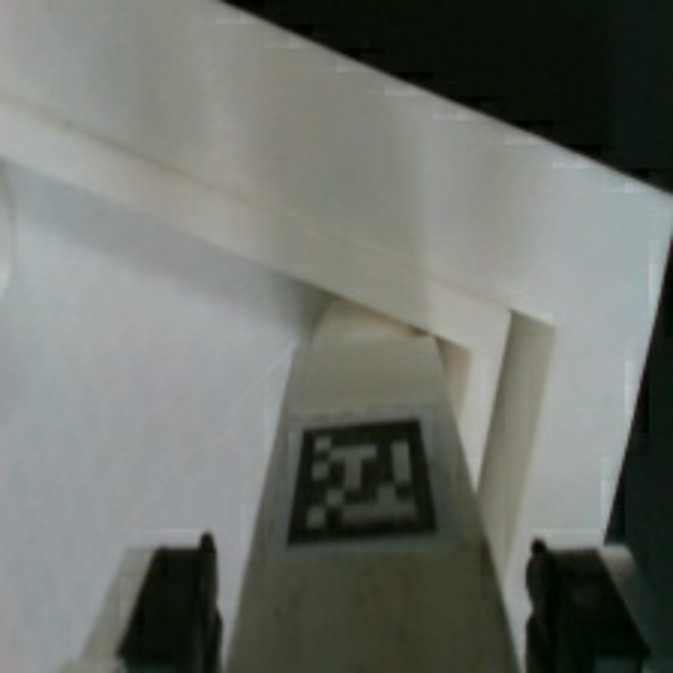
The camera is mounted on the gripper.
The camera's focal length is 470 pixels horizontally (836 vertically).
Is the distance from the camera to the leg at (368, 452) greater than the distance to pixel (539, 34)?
no
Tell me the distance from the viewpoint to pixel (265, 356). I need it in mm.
132 millimeters
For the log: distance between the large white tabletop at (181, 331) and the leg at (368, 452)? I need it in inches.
3.0 inches
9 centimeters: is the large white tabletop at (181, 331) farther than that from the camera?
yes
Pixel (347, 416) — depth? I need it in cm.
8.1 centimeters
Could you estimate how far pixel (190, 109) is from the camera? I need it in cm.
9.7 centimeters
